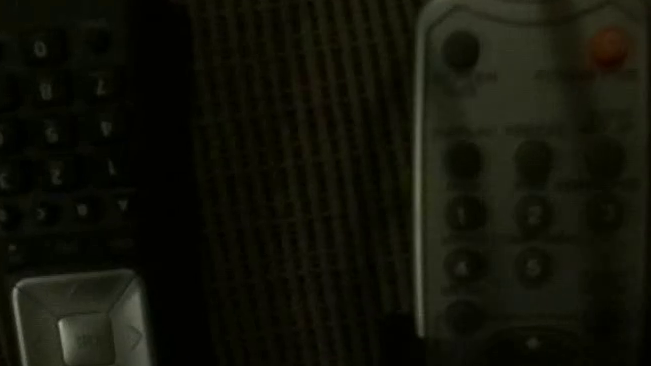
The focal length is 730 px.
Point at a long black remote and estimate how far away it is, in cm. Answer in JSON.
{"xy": [68, 23], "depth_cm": 17.5}
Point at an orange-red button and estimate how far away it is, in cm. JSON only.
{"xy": [610, 43], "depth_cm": 14.8}
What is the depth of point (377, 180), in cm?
20.1
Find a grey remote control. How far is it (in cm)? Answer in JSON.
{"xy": [530, 116], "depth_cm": 15.1}
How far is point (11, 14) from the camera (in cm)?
17.5
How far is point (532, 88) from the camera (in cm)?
15.0
